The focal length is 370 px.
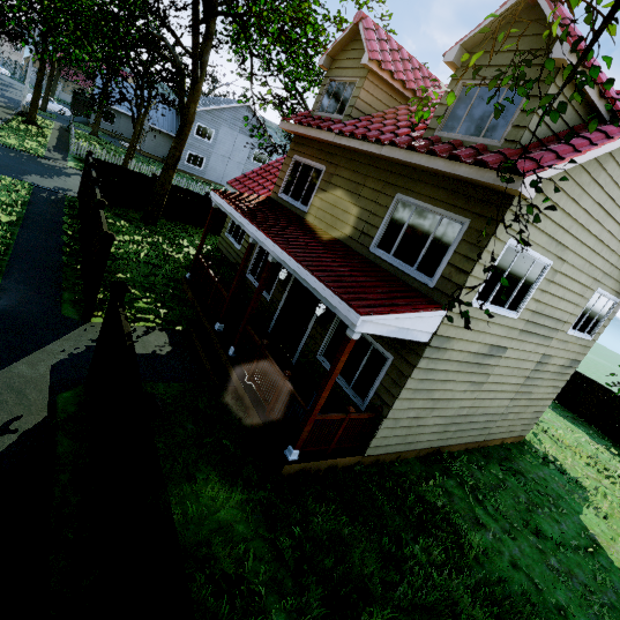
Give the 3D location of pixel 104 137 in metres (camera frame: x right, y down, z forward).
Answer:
(-22.67, -19.03, 39.27)

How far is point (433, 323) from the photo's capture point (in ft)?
22.4

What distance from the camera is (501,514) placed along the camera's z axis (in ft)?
28.6

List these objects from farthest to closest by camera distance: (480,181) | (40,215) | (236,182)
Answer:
(236,182) → (40,215) → (480,181)

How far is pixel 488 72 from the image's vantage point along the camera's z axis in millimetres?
6777

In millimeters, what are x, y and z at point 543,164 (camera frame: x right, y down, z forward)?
(3617, -2264, 5711)

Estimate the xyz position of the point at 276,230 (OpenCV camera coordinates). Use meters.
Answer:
(-0.81, -1.94, 8.82)

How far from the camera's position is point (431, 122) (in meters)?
7.65

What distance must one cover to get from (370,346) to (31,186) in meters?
16.9

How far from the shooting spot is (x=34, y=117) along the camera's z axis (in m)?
28.5

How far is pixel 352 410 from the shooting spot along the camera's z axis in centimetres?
714

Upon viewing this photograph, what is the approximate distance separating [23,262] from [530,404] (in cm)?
1513

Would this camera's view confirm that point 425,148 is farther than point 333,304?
Yes

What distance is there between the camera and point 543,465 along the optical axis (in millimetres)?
11911

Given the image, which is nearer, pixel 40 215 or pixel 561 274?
pixel 561 274

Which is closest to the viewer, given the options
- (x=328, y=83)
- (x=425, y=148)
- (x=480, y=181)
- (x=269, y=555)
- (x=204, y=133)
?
(x=269, y=555)

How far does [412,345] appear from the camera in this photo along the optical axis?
24.0 feet

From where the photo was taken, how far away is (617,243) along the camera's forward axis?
896cm

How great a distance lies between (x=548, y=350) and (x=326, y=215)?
699cm

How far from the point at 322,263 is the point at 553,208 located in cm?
391

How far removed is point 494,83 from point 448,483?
322 inches

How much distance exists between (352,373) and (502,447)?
6645 mm

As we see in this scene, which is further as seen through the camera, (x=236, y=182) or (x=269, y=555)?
(x=236, y=182)
